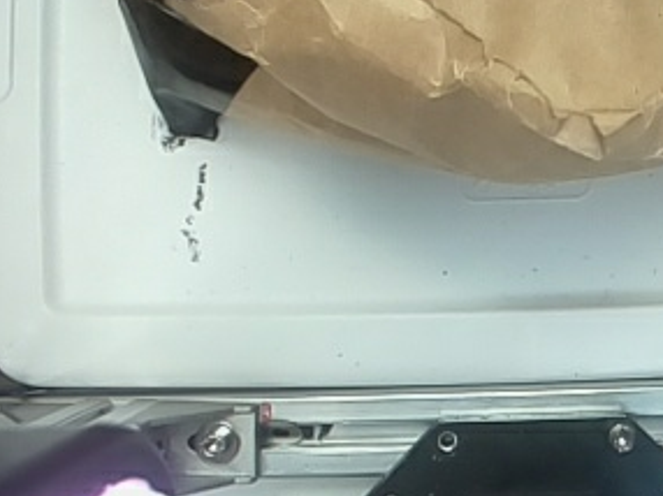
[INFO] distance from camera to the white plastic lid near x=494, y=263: 0.276 metres
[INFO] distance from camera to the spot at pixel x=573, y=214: 0.271 metres
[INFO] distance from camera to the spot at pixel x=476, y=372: 0.278 metres
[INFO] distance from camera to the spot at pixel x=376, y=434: 0.285 metres
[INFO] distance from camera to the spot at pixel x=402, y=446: 0.283 metres
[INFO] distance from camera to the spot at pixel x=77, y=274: 0.304 metres
